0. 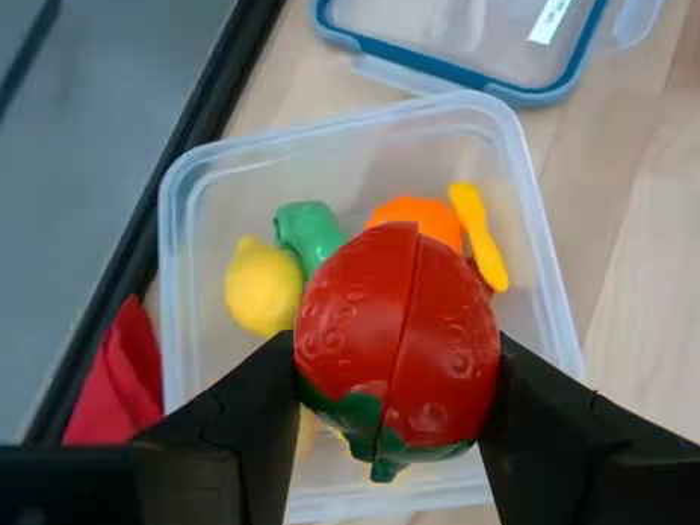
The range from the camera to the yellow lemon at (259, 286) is 24 cm.
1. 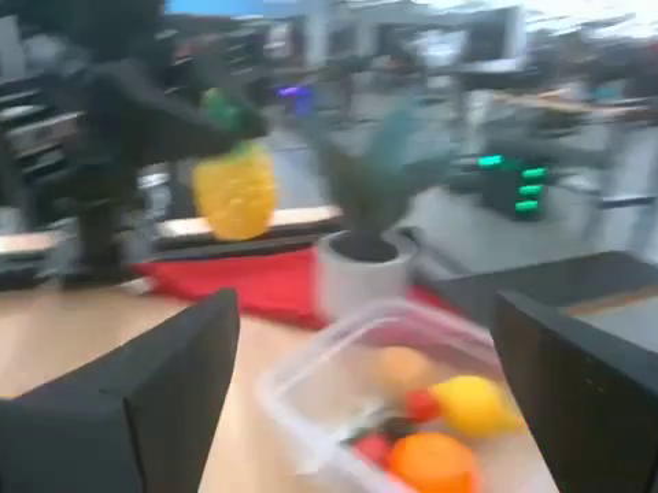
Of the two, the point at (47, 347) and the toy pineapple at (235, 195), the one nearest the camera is the toy pineapple at (235, 195).
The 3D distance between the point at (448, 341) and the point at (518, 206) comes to 310 cm.
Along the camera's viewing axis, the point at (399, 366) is 35 cm out.
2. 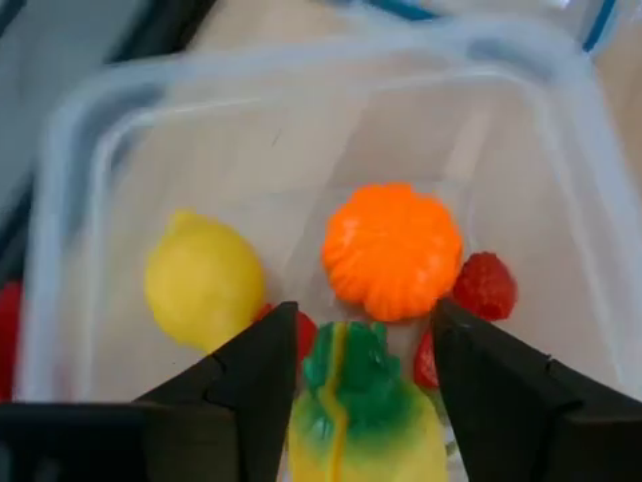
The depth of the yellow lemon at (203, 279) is 14 cm.
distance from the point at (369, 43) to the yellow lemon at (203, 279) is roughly 9 cm
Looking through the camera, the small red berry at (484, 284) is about 16 cm away.
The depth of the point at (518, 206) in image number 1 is 319 cm.
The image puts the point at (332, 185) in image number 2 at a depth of 20 cm.
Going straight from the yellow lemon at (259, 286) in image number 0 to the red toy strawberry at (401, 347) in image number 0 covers 17 cm.
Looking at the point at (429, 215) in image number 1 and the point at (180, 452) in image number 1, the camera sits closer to the point at (180, 452) in image number 1.
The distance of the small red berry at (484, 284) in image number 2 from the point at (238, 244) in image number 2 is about 9 cm.
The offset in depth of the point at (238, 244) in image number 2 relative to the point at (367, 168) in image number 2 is -4 cm.
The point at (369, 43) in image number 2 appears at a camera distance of 14 cm.
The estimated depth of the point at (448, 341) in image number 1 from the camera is 37 cm.
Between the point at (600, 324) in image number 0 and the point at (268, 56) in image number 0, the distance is 26 cm.
